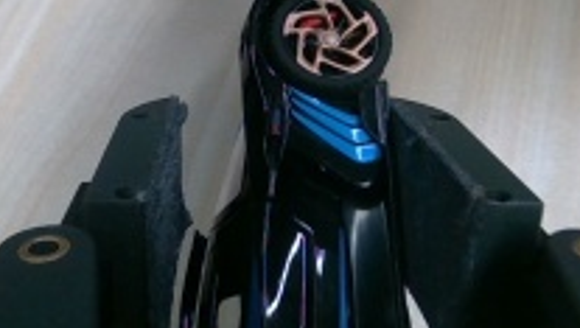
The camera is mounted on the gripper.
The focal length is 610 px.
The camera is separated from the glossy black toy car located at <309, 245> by 0.085 meters.
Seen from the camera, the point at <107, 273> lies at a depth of 0.073 meters.
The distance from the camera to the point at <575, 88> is 0.183 meters.
